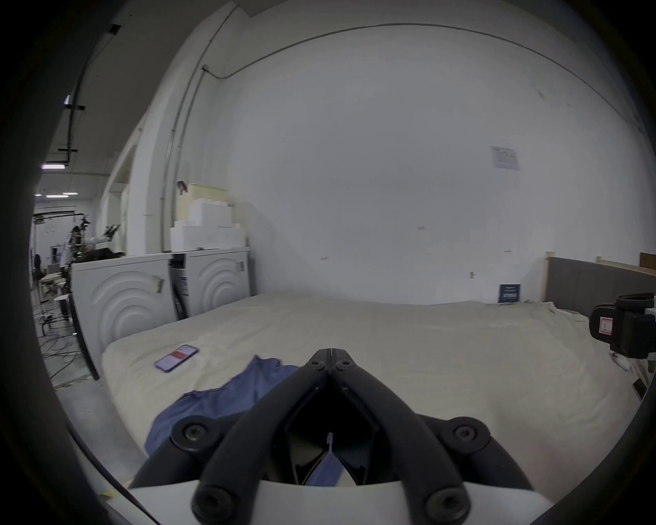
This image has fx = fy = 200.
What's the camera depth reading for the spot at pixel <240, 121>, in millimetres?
1517
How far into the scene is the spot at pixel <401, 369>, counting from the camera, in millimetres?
476
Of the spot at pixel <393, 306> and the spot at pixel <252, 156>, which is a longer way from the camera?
spot at pixel <252, 156>
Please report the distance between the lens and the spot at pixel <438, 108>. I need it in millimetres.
944
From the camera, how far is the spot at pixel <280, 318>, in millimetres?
879
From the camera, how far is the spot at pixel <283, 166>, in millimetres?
1398
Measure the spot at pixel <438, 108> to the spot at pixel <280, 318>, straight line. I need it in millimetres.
1654
